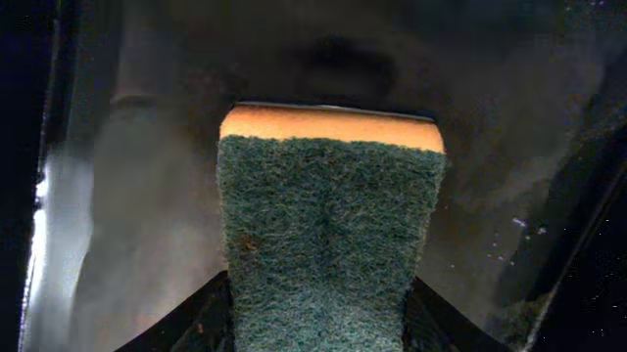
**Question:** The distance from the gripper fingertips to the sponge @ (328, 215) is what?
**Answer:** 0.030 m

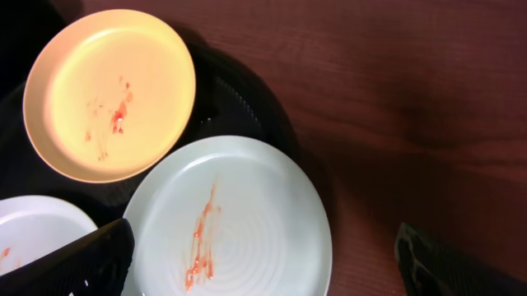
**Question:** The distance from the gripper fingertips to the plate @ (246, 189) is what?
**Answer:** 0.144 m

